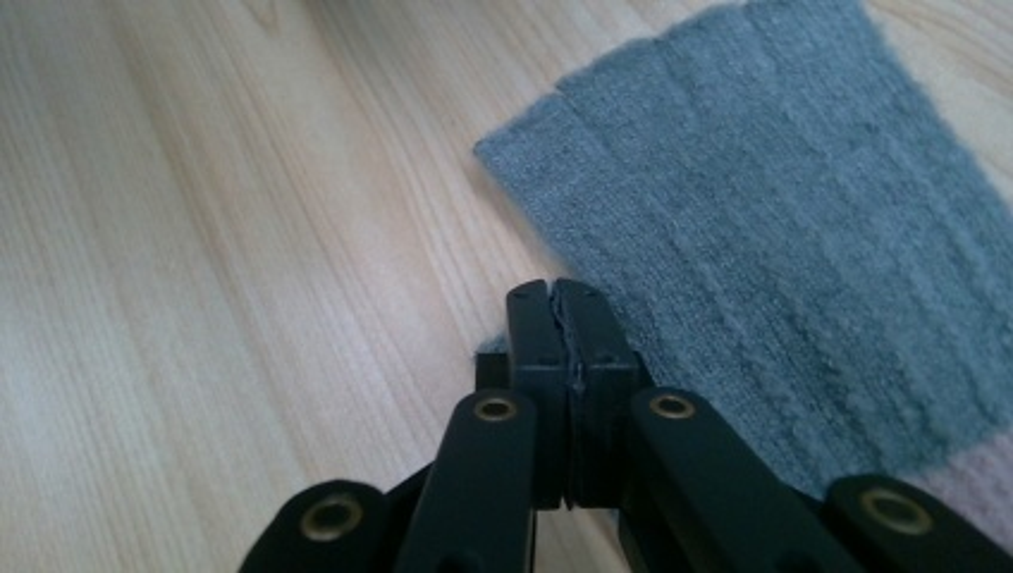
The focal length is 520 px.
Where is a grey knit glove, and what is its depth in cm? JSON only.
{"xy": [775, 239], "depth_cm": 11.3}
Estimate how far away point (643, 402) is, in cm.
7.0
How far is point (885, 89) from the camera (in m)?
0.118
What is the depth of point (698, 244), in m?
0.110
